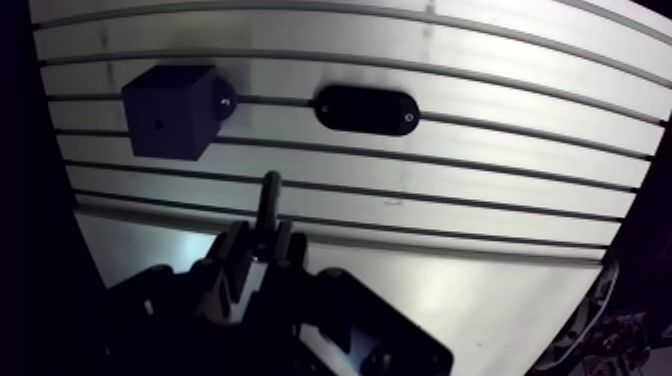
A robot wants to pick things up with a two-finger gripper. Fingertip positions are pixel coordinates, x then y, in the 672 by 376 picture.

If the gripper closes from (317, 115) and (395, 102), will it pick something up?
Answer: No

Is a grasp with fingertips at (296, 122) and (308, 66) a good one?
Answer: No

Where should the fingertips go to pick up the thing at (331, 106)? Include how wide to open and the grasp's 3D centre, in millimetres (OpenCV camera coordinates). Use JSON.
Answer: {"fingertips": [[362, 136], [376, 81]], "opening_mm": 62, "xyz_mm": [37, -88, 373]}

